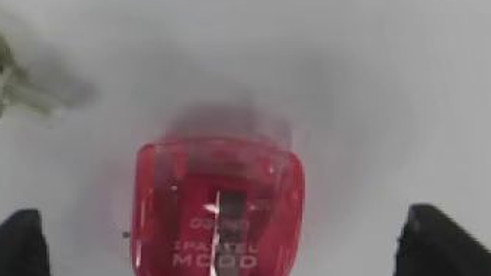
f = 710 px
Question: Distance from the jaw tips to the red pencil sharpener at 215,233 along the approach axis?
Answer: Estimated 2.5 cm.

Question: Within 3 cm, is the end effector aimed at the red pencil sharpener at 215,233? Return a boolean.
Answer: True

